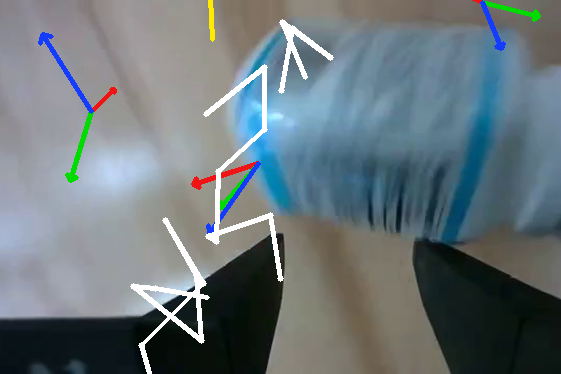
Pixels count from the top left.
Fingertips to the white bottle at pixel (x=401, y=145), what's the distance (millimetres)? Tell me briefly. The white bottle at pixel (x=401, y=145) lies roughly 45mm from the fingertips.
